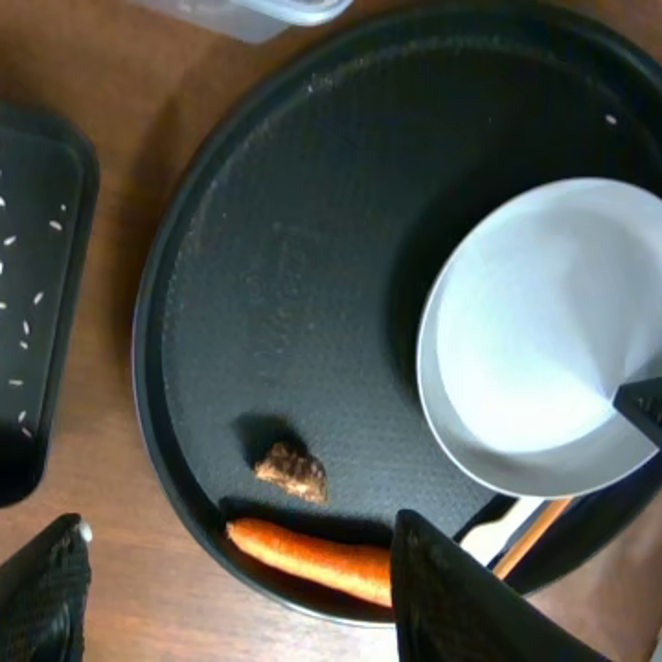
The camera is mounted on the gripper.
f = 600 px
Please estimate the fingertips' distance from the carrot near (346, 569). I need it in centimeters. 28.1
From where the fingers are now, what move reaches the shallow black tray near (466, 102)? Give all three directions. I need it in centimeters. Count right and down and forward as positive. 11.7, -4.3, 26.5
